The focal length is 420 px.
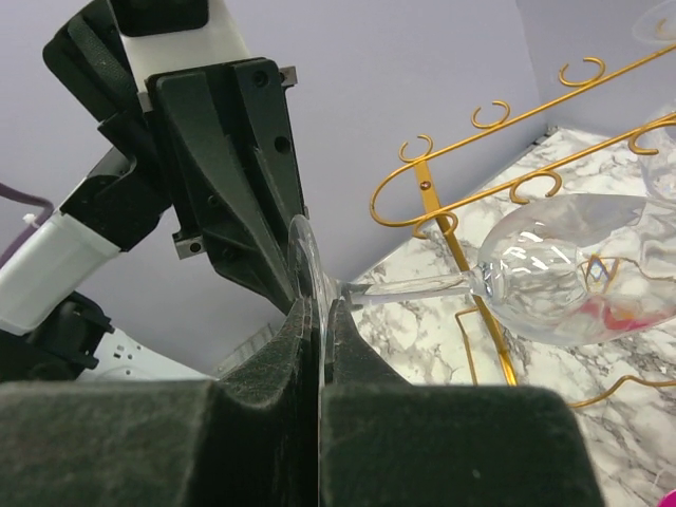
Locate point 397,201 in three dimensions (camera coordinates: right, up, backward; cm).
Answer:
(11.6, 11.4, -85.5)

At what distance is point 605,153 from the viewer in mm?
740

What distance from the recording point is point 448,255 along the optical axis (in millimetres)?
767

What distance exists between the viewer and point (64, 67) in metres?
0.241

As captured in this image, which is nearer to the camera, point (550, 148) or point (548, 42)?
point (548, 42)

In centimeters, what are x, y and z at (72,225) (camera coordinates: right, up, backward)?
(-20.8, 2.4, -31.8)

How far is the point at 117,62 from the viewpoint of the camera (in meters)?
0.236

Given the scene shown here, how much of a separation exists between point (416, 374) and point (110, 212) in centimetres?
48.1

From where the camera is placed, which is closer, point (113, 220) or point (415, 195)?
point (113, 220)

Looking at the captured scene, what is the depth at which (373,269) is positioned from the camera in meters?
0.847

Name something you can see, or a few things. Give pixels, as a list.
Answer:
- wine glass rack (425, 183)

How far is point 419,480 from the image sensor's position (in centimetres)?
2.8

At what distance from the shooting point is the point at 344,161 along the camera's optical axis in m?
0.773

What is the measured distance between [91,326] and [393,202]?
22.96 inches

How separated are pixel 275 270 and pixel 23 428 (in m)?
0.147

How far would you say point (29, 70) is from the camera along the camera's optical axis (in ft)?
1.796

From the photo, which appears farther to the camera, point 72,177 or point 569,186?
point 569,186

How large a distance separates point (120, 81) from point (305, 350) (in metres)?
0.228
